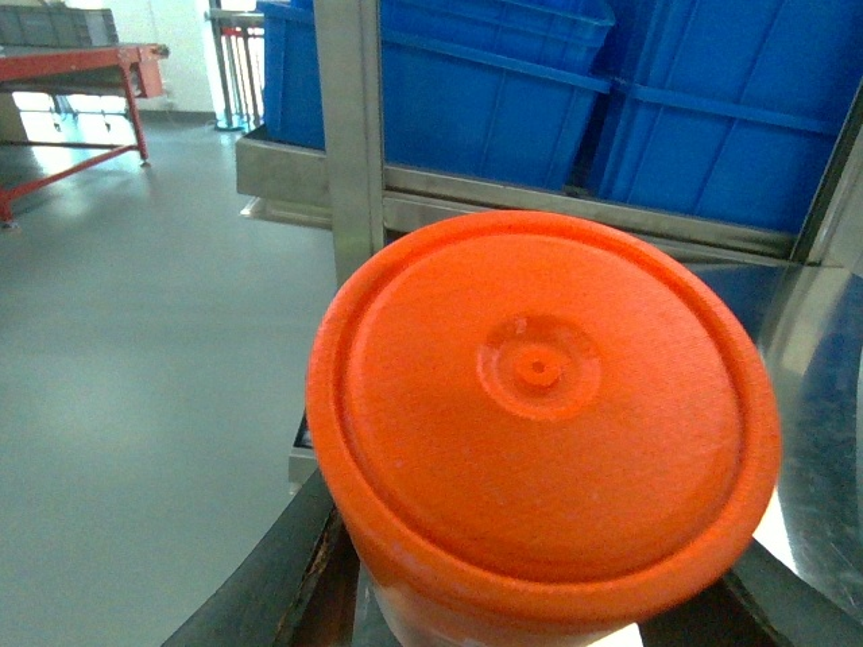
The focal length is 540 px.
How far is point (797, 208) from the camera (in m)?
0.752
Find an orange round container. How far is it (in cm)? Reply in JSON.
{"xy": [544, 421], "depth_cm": 6.2}
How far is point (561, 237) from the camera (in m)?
0.068
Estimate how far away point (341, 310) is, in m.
0.065
